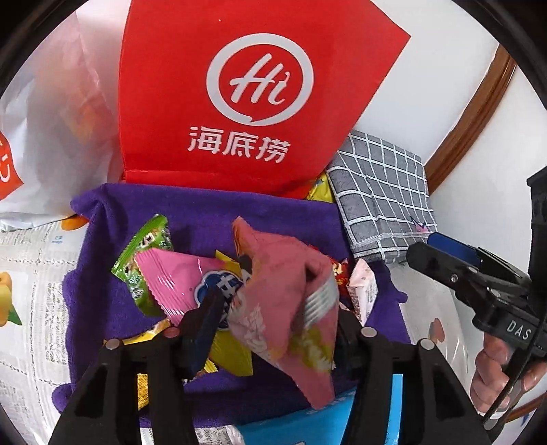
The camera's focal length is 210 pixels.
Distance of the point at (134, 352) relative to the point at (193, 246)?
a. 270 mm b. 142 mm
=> b
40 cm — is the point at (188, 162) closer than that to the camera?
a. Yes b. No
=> a
